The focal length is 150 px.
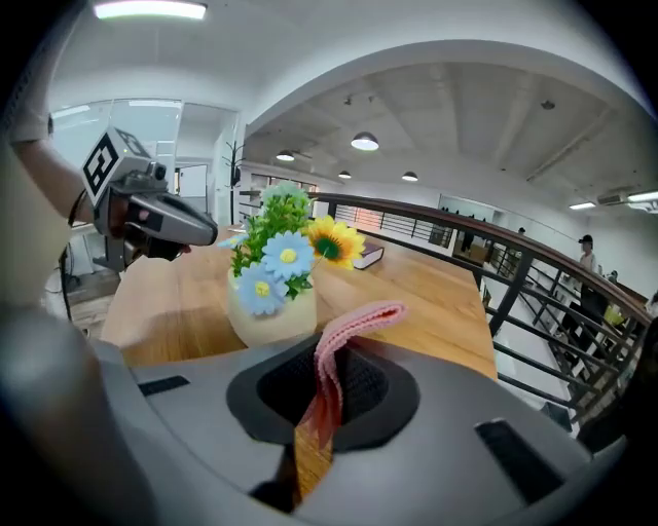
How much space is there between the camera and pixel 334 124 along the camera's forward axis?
3754 mm

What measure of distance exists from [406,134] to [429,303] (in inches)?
217.36

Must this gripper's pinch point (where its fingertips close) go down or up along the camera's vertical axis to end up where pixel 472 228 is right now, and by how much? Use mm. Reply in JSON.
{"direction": "up", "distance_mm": 202}

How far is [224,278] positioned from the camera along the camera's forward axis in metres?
0.29

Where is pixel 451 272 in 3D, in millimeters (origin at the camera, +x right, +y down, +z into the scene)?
(475, 53, 512)

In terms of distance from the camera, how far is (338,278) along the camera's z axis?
35.6 cm

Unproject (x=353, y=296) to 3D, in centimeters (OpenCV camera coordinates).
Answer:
(4.7, 7.3, 29.9)

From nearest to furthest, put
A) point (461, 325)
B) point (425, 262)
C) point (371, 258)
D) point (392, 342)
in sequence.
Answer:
point (392, 342)
point (461, 325)
point (371, 258)
point (425, 262)

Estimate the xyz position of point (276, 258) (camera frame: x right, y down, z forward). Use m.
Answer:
(-0.044, -0.001, 0.124)

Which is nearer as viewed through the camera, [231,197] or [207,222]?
[207,222]

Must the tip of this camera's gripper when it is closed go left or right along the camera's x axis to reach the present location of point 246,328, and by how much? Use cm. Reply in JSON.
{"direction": "left", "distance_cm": 8.3}

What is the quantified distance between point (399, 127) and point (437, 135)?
3.741 feet

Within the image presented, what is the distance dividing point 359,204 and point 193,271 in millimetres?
977

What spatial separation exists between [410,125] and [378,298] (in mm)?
5197

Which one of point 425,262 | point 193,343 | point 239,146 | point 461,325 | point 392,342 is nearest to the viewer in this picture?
point 193,343

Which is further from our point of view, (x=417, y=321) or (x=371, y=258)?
(x=371, y=258)

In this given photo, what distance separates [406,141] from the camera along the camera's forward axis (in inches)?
158.47

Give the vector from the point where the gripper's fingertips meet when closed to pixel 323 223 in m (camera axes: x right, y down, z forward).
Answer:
(-0.001, -0.099, 0.090)

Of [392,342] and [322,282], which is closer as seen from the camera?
[392,342]

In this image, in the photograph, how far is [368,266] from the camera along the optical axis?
1.483 ft

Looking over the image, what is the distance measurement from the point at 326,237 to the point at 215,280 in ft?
0.81

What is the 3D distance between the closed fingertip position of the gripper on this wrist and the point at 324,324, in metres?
0.12

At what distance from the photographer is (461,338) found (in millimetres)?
205

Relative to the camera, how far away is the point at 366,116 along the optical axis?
3.21 metres

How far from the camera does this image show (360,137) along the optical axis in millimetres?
2312

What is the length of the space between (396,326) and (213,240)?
28.6 centimetres

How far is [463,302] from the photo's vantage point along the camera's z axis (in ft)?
1.04
